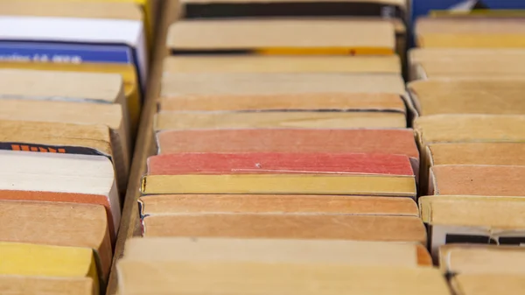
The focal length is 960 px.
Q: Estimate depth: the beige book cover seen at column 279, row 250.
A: 35.1 cm
